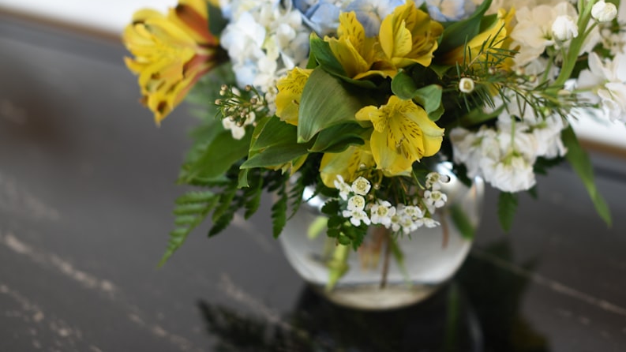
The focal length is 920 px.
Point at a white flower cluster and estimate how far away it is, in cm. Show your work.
Pixel: (509, 147)
Opposite edges: (457, 160), (560, 133)
Size in the image = √((560 - 457)² + (160 - 133)²) = 106 px
True size ≈ 5.9 cm
Depth = focal length · true size / size in the image = 920 · 5.9 / 106 = 51.2 cm
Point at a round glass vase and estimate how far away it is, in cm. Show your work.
Pixel: (385, 252)
Opposite edges: (297, 271), (475, 230)
Size in the image = √((475 - 297)² + (271 - 230)²) = 183 px
True size ≈ 11.8 cm
Depth = focal length · true size / size in the image = 920 · 11.8 / 183 = 59.3 cm
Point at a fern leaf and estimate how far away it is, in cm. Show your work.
Pixel: (188, 218)
Opposite edges: (159, 264), (205, 191)
Size in the image = √((205 - 159)² + (264 - 191)²) = 86 px
True size ≈ 4.9 cm
Depth = focal length · true size / size in the image = 920 · 4.9 / 86 = 52.4 cm
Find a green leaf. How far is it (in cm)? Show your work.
Pixel: (585, 172)
Opposite edges: (565, 128), (609, 226)
Size in the image = √((609 - 565)² + (226 - 128)²) = 107 px
True size ≈ 6.4 cm
Depth = focal length · true size / size in the image = 920 · 6.4 / 107 = 55.0 cm
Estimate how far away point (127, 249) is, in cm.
66.4
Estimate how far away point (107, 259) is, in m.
0.653
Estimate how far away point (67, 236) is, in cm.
67.5
